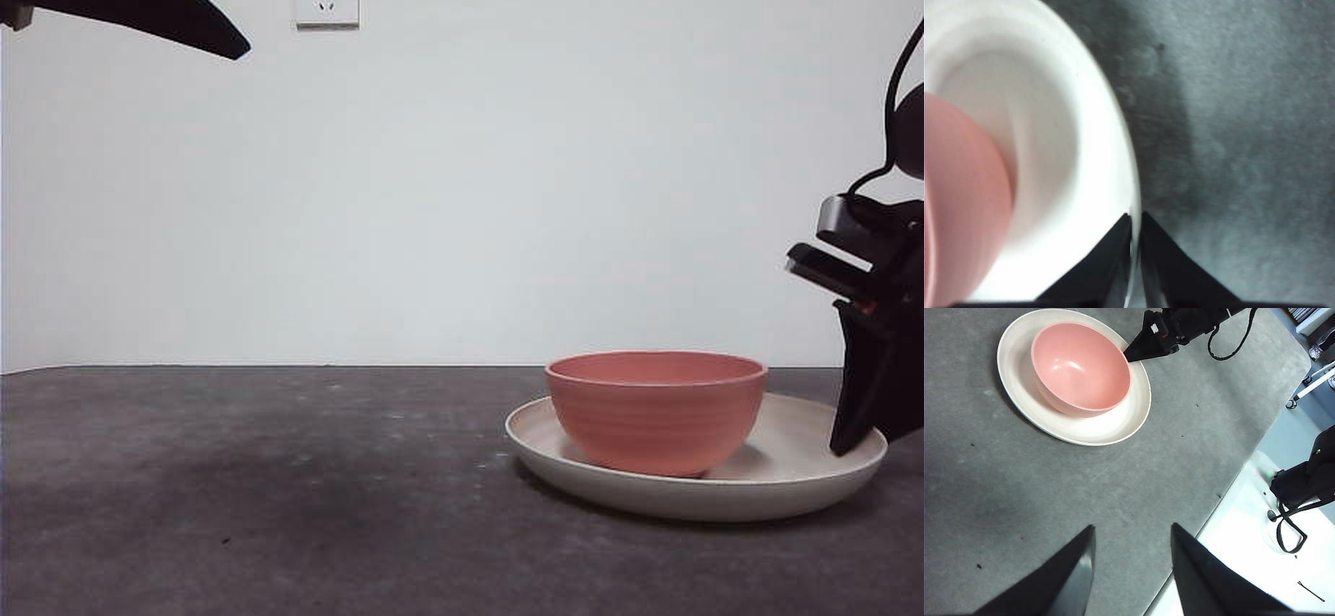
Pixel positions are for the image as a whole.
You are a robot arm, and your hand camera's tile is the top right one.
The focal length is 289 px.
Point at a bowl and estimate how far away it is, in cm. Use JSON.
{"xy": [956, 193], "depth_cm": 11.7}
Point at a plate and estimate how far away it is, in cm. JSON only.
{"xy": [1053, 128], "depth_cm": 14.5}
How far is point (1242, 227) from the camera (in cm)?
12.1
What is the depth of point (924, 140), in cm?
11.1
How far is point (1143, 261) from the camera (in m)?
0.105
